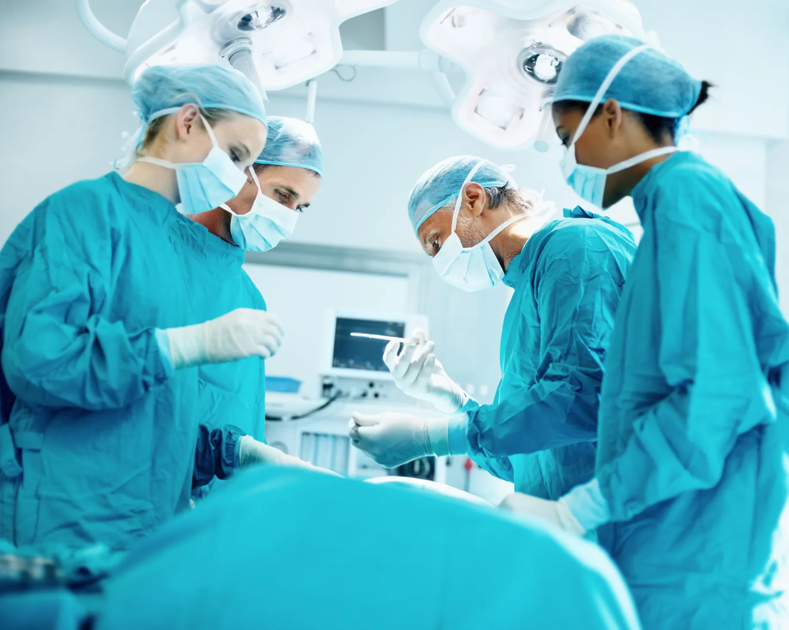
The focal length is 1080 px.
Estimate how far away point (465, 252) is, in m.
2.18
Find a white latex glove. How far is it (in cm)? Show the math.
Pixel: (225, 338)
Edges: (169, 349), (281, 328)
Apparent size = sqrt((281 - 169)^2 + (349 - 328)^2) = 114 px
Physical size ≈ 17.3 cm
Distance from the camera = focal length * physical size / apparent size = 1080 * 17.3 / 114 = 163.9 cm
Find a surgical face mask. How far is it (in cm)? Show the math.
Pixel: (594, 174)
Edges: (586, 200), (634, 48)
Apparent size = sqrt((634 - 586)^2 + (200 - 48)^2) = 159 px
Physical size ≈ 25.1 cm
Distance from the camera = focal length * physical size / apparent size = 1080 * 25.1 / 159 = 170.5 cm
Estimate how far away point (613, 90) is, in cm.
165.4
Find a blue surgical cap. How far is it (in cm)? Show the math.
Pixel: (632, 80)
Edges: (563, 66), (700, 91)
Apparent size = sqrt((700 - 563)^2 + (91 - 66)^2) = 139 px
Physical size ≈ 21.3 cm
Distance from the camera = focal length * physical size / apparent size = 1080 * 21.3 / 139 = 165.5 cm
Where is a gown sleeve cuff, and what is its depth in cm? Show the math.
Pixel: (588, 504)
Edges: (577, 485), (600, 525)
Apparent size = sqrt((600 - 577)^2 + (525 - 485)^2) = 46 px
Physical size ≈ 6.2 cm
Distance from the camera = focal length * physical size / apparent size = 1080 * 6.2 / 46 = 145.6 cm
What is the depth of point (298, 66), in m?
2.23
